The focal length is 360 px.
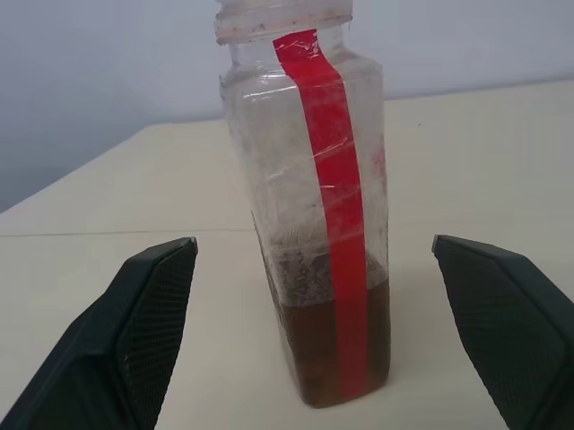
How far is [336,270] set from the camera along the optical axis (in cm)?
11.8

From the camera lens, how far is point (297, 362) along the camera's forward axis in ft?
0.463

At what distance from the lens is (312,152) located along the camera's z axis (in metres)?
0.099

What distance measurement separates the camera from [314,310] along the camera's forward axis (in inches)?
4.95

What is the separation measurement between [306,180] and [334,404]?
10.2 centimetres

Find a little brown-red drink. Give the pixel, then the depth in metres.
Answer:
[337, 344], 0.133 metres

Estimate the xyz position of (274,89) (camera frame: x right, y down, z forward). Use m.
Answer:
(-0.003, -0.033, 0.093)

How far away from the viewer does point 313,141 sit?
0.098 metres

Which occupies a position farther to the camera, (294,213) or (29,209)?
(29,209)

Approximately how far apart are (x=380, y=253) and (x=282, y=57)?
0.072m

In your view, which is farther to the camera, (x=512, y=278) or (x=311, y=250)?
(x=311, y=250)

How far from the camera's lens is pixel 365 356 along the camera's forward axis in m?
0.137

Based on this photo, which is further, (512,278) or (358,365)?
(358,365)

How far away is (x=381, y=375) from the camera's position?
0.146 metres

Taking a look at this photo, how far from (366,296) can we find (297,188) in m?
0.050

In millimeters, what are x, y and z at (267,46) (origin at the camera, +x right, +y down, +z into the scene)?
(-5, -47, 98)

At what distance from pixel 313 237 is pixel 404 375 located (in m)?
0.083

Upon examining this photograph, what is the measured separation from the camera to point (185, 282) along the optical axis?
0.095 metres
